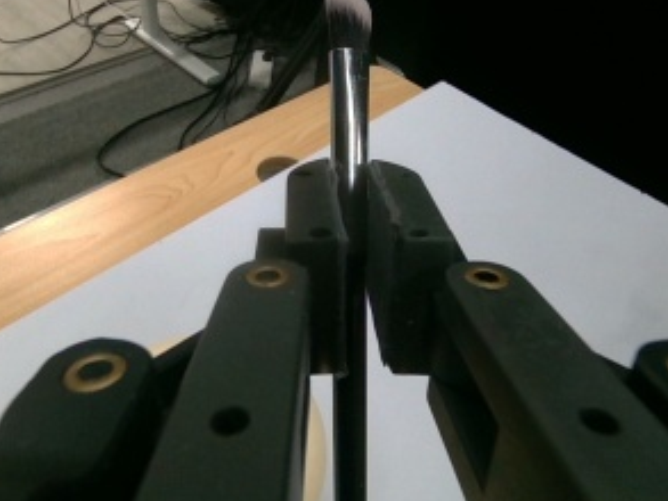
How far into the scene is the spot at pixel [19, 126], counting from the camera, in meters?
Maybe 1.437 m.
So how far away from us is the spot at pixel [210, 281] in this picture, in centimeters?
Close to 35.9 cm.
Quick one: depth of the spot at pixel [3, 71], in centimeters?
160.3 cm.
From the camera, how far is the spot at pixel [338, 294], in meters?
The depth is 0.089 m.
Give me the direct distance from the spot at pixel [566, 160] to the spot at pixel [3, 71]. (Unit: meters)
~1.797 m
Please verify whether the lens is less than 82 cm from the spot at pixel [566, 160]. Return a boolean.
true
